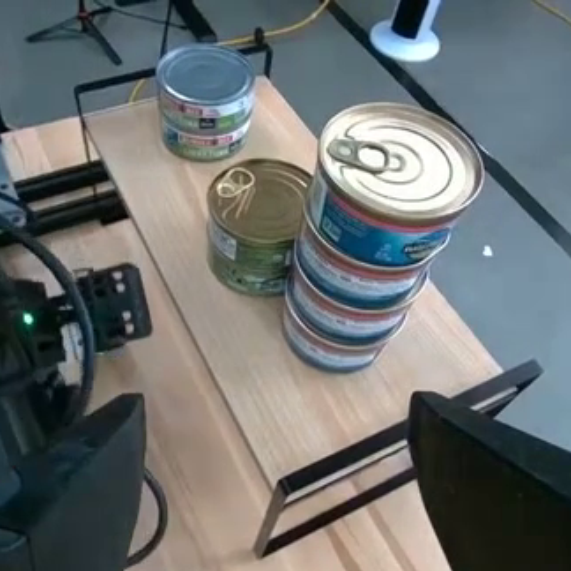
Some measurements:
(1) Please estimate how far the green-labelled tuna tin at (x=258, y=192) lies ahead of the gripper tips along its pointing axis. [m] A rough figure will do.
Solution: 0.33 m
